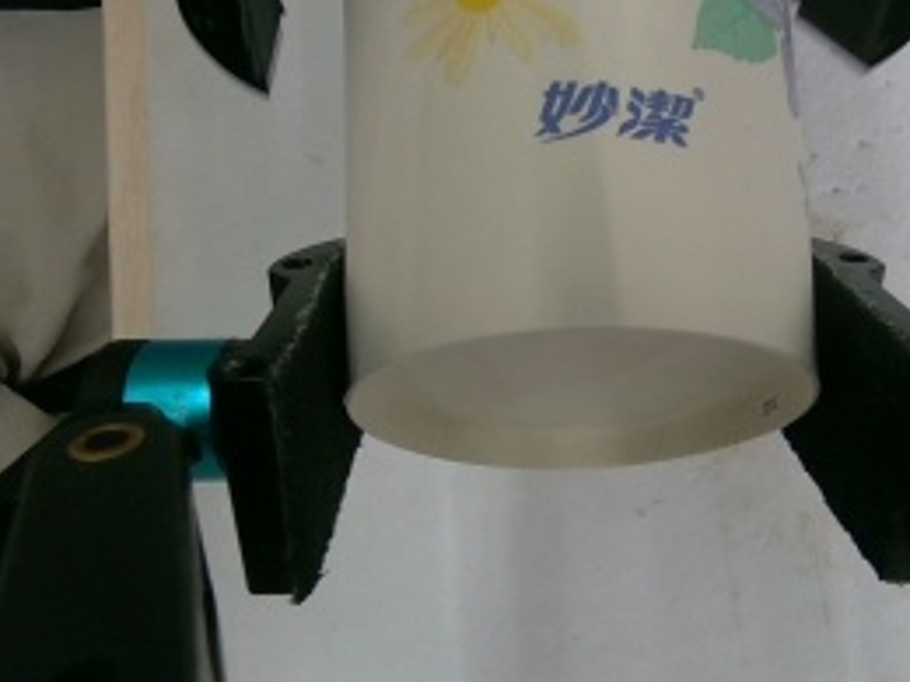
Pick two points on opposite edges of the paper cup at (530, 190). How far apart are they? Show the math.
Real span: about 4.9 cm
Edge pixels: (350, 194), (798, 185)
Span in pixels = sqrt((798 - 350)^2 + (194 - 185)^2) = 448 px
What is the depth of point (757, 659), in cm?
19.1
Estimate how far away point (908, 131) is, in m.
0.21
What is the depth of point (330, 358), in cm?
9.1
